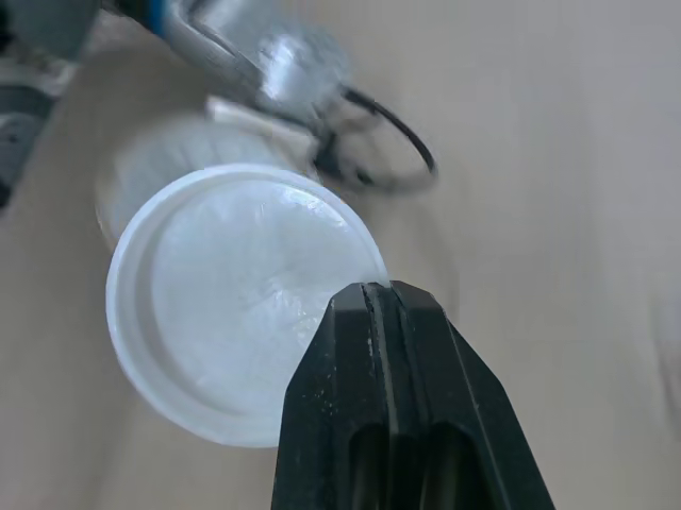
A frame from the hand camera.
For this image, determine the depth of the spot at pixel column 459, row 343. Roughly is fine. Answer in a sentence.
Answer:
It's 3 in away.
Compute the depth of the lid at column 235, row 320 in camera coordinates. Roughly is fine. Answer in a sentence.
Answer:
I'd estimate 4 in.
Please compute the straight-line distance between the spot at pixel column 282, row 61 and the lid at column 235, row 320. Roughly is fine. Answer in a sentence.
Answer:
It's about 7 in.
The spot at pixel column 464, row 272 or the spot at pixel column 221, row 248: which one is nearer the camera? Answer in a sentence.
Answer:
The spot at pixel column 221, row 248 is nearer.
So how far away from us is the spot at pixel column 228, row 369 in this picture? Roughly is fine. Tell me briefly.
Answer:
Somewhere near 4 in.
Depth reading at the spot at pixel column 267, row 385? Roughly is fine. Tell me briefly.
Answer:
Roughly 4 in from the viewpoint.
